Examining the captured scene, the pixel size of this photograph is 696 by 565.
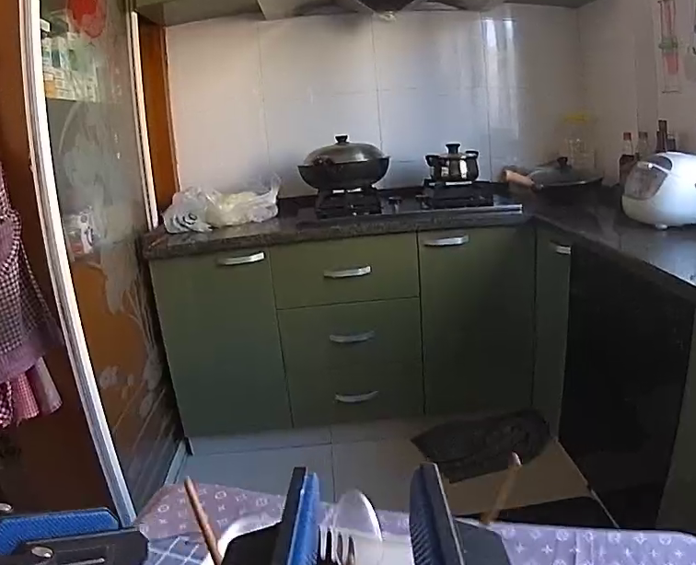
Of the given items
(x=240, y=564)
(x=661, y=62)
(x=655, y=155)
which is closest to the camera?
(x=240, y=564)

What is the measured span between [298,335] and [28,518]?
5.598 ft

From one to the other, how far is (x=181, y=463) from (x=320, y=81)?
5.148ft

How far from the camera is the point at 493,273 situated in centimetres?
184.7

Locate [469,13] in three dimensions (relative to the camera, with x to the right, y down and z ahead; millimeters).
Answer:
(498, -1139, 2151)

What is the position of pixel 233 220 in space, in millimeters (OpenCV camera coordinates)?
(-404, -224, 1977)

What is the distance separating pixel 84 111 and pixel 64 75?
0.146 metres

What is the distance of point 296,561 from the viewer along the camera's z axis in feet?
0.283

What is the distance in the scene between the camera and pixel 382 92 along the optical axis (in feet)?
7.252

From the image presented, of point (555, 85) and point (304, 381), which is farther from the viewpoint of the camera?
point (555, 85)

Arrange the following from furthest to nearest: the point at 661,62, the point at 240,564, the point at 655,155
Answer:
the point at 661,62 > the point at 655,155 > the point at 240,564

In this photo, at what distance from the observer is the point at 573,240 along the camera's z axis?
1.512 m

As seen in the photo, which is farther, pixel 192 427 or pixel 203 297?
pixel 192 427

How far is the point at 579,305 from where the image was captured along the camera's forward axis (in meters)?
1.514

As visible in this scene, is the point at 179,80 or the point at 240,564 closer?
the point at 240,564

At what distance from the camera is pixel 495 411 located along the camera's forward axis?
2.007 metres

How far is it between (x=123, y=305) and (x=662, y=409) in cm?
146.9

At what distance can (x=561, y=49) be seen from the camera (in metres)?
2.195

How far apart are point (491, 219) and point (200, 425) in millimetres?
1242

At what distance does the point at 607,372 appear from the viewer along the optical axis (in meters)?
1.363

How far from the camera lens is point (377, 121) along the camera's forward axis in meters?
2.234

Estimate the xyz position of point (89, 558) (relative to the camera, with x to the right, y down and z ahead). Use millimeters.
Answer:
(-90, 92, 163)

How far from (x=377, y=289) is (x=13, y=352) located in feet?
3.684
